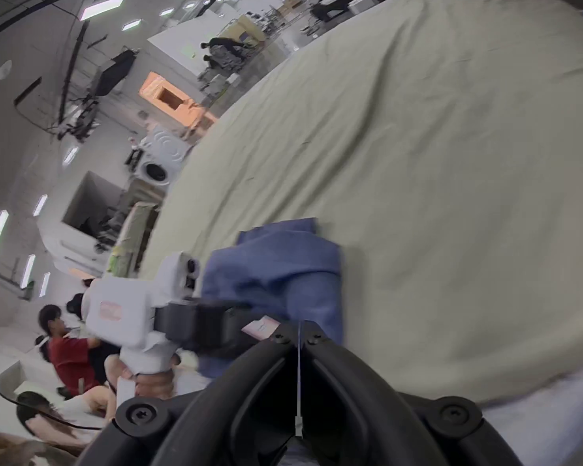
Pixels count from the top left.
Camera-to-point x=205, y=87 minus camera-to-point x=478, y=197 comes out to two hundred eleven inches.
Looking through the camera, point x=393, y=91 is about eleven inches away.
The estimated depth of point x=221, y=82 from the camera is two hundred nine inches.
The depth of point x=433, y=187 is eight inches.
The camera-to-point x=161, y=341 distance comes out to seven inches.
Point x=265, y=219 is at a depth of fourteen inches.
